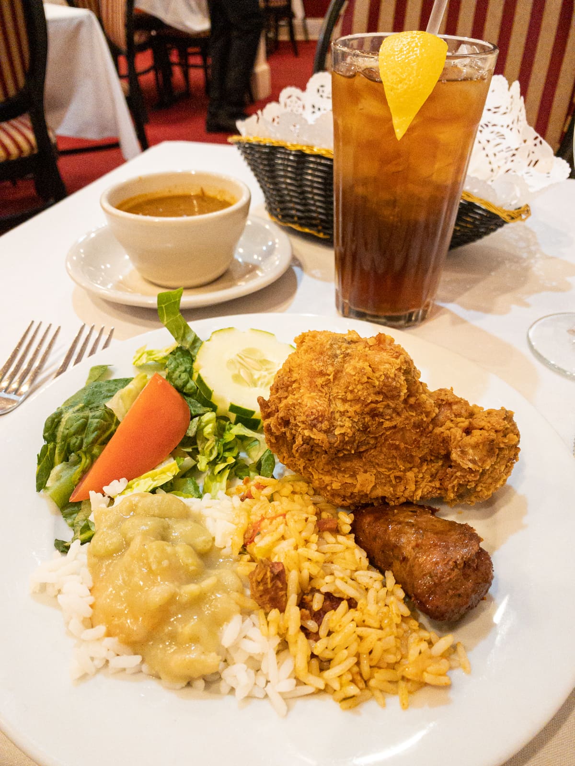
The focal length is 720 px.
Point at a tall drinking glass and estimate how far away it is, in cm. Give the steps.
Position in the image: (398, 177)
Edges: (378, 321), (442, 37)
Size in the image = sqrt((442 - 378)^2 + (321 - 37)^2) = 291 px
True size: about 16.5 cm
Distance = focal length * true size / size in the image = 720 * 16.5 / 291 = 40.8 cm
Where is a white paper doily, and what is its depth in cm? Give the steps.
Position in the image: (490, 157)
Edges: (237, 122), (567, 164)
Size in the image = sqrt((567 - 237)^2 + (164 - 122)^2) = 333 px
True size: about 22.6 cm
Distance = focal length * true size / size in the image = 720 * 22.6 / 333 = 48.9 cm
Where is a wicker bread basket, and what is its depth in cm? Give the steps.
Position in the image: (314, 191)
Edges: (231, 140), (525, 218)
Size in the image = sqrt((525 - 231)^2 + (218 - 140)^2) = 304 px
True size: about 20.8 cm
Distance = focal length * true size / size in the image = 720 * 20.8 / 304 = 49.3 cm
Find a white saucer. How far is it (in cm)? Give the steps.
Position in the image: (135, 289)
Edges: (69, 274), (290, 260)
Size in the image = sqrt((290 - 69)^2 + (274 - 260)^2) = 221 px
True size: about 15.0 cm
Distance = focal length * true size / size in the image = 720 * 15.0 / 221 = 48.9 cm
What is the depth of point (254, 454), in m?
0.381
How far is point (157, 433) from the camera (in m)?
0.373
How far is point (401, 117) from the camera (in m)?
0.369
